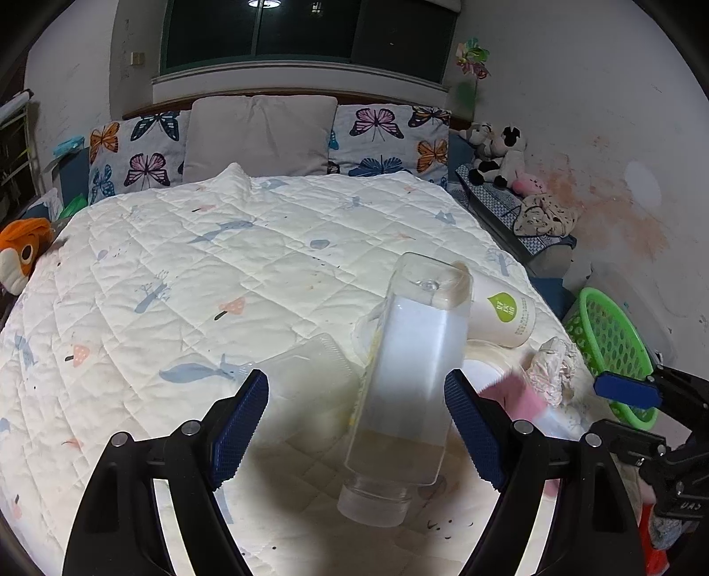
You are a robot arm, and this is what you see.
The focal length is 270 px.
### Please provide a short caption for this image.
Robot gripper above a cluttered bed

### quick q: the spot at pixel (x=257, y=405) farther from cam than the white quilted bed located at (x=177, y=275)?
No

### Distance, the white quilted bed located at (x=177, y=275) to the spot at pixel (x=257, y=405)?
22.2 centimeters

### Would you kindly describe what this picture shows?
A black gripper with blue pads is held over a white quilted bed with a clear container and other small items on it, while butterfly-patterned pillows, soft toys and a green basket are visible around the room.

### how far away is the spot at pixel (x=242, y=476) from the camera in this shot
13.7 centimeters

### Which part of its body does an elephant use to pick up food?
An elephant uses its trunk to pick up food.

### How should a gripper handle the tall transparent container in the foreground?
It should grasp the container gently around its sides, since thin clear walls may flex if squeezed too hard.

